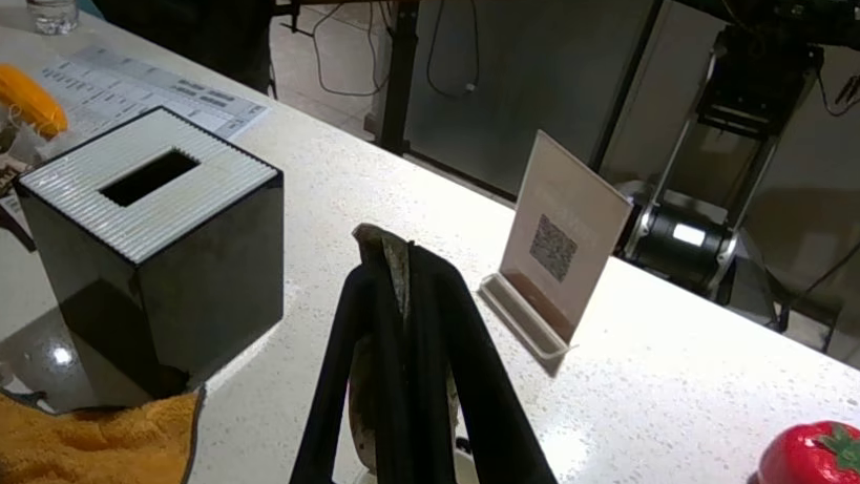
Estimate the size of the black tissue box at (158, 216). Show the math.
Actual size ≈ 20.0 cm
Edge pixels: (115, 128), (228, 359)
Apparent size = √((228 - 115)² + (359 - 128)²) = 257 px
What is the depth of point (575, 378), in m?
0.565
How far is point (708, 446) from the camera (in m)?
0.515
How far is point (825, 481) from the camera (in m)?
0.432
